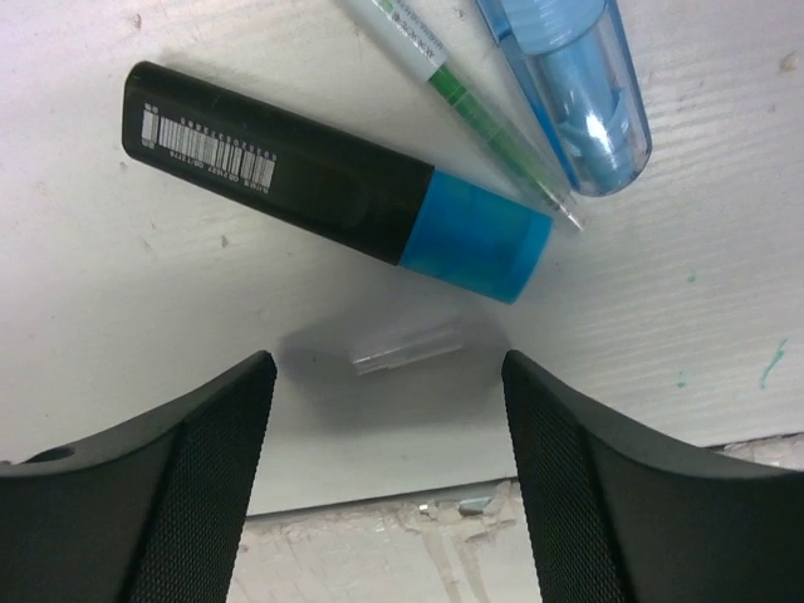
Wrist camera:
After a vertical flip (top swapped with bottom), which half of the image would the blue highlighter at (565, 47) be in, right or left?
Answer:
Right
Quick one, camera's view: which side of the blue highlighter at (565, 47) is closer to the gripper, left or right?
Answer:
Left
